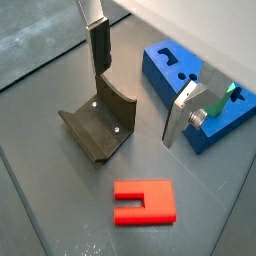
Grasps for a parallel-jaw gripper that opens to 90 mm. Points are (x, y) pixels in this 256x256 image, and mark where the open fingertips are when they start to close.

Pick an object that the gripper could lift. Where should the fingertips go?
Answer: [[141, 177], [145, 234]]

